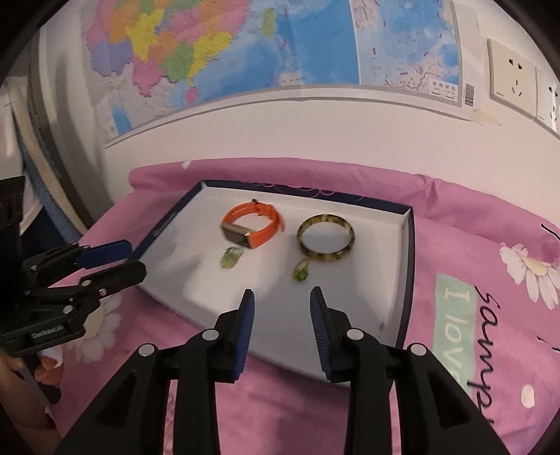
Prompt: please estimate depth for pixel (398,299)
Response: roughly 166 millimetres

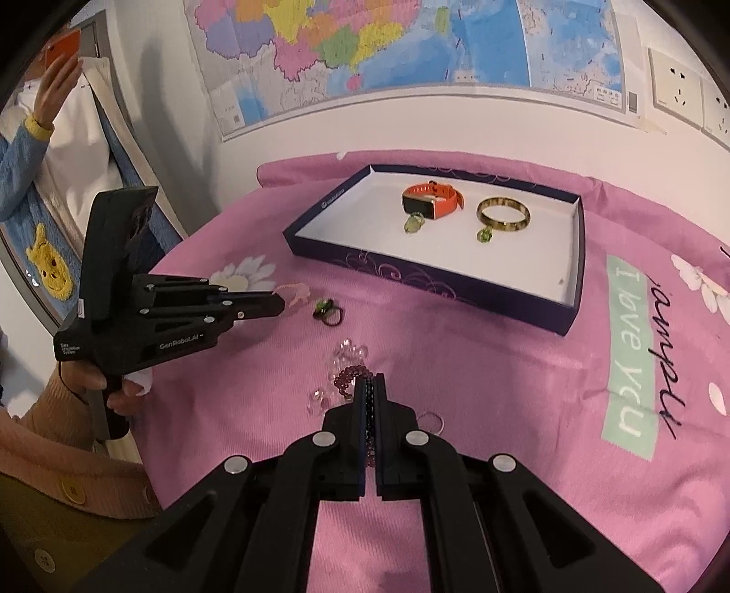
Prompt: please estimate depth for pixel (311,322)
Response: roughly 237 millimetres

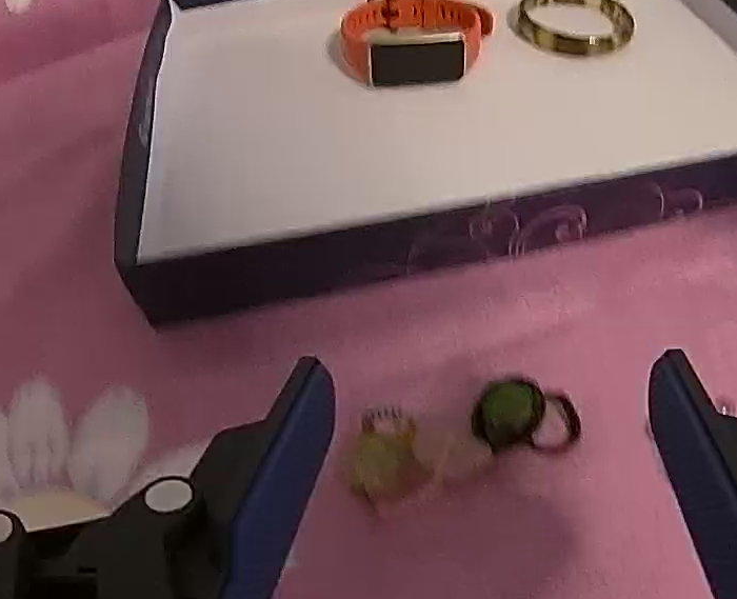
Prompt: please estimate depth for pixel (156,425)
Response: roughly 185 millimetres

